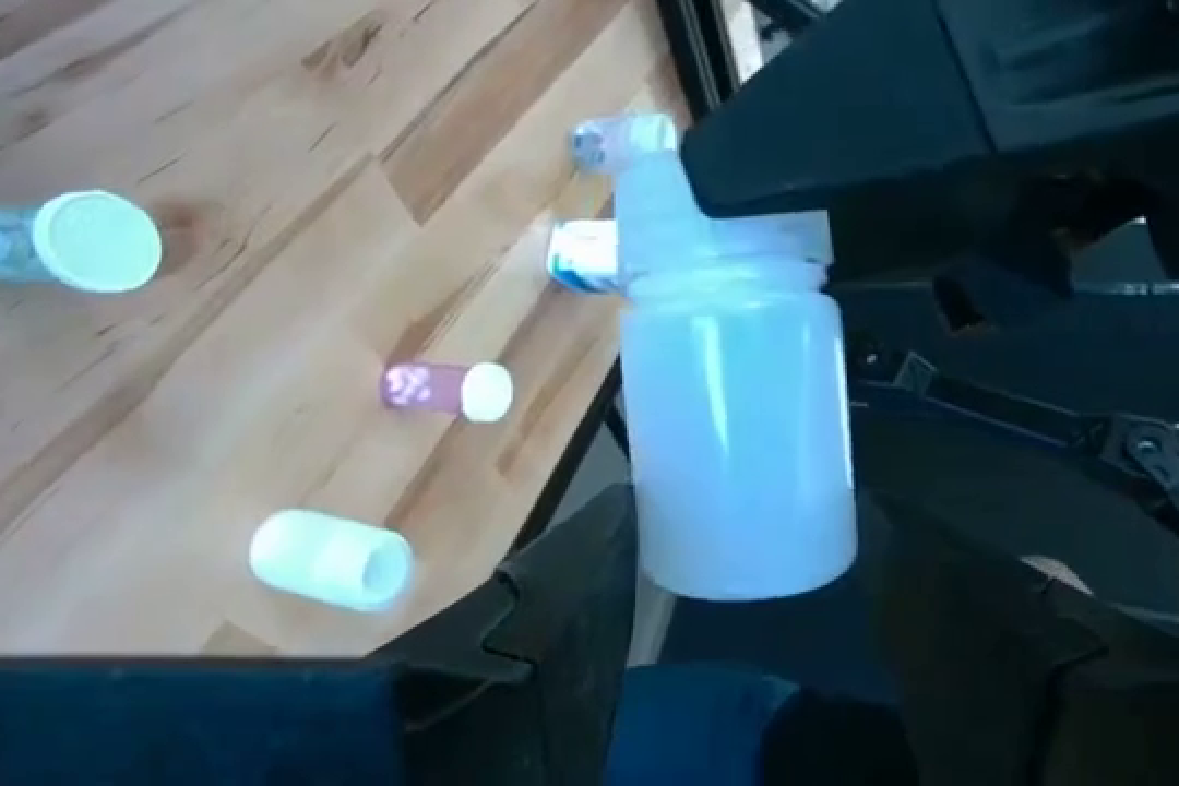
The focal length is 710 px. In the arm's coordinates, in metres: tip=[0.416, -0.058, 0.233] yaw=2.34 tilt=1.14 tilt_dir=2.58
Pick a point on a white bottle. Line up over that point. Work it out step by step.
White bottle: pixel (730, 319)
Spot straight below the gripper: (5, 419)
Error right in the image: about -0.012 m, ignoring height (the point only appears right of the landing spot because of the viewpoint)
Error up in the image: about 0.031 m
Image right, in the arm's axes = (cos(yaw), sin(yaw)) = (cos(2.34), sin(2.34)) = (-0.696, 0.718)
Image up, in the arm's axes = (-sin(yaw), cos(yaw)) = (-0.718, -0.696)
Move = error right * image right + error up * image up = -0.012 * (-0.696, 0.718) + 0.031 * (-0.718, -0.696) = (-0.014, -0.030) m
Target = tip + move = (0.416, -0.058) + (-0.014, -0.030) = (0.402, -0.088) m
Length of the move = sqrt((-0.014)^2 + (-0.030)^2) = 0.033 m
Lined up before moving (within 0.02 m)? 0.033 >= 0.02, so no
